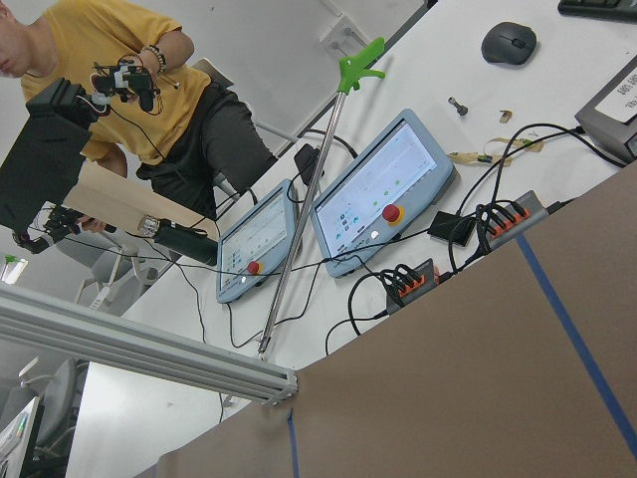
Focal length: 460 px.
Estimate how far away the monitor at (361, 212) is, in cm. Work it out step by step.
Physical span ≈ 29.3 cm
Opposite edges: (322, 252), (434, 140)
Span in pixels = sqrt((434 - 322)^2 + (252 - 140)^2) = 158 px
Depth = focal length * physical span / span in pixels = 460 * 29.3 / 158 = 85.3 cm
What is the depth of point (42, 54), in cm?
126.7
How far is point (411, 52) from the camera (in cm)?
99.2
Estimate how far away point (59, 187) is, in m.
1.113
